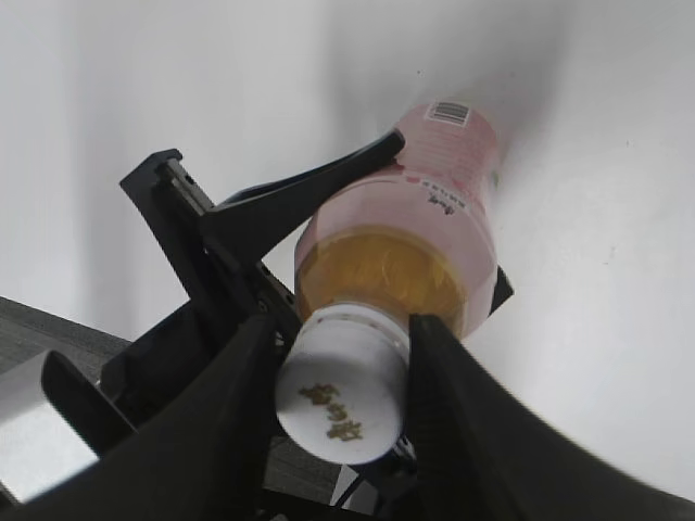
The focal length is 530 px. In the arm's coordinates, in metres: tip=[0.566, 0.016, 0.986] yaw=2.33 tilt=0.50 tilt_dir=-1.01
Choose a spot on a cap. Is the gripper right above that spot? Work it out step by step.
Cap: pixel (339, 392)
Spot straight below the gripper: (344, 352)
Error right in the image ≈ 0.005 m
Error up in the image ≈ -0.002 m
Image right, in the arm's axes = (cos(yaw), sin(yaw)) = (cos(2.33), sin(2.33)) = (-0.688, 0.725)
Image up, in the arm's axes = (-sin(yaw), cos(yaw)) = (-0.725, -0.688)
Move = error right * image right + error up * image up = 0.005 * (-0.688, 0.725) + (-0.002) * (-0.725, -0.688) = (-0.002, 0.005) m
Goal = tip + move = (0.566, 0.016) + (-0.002, 0.005) = (0.564, 0.021) m
Distance to move = sqrt((-0.002)^2 + 0.005^2) = 0.005 m
Lined up (within 0.02 m)? 0.005 < 0.02, so yes
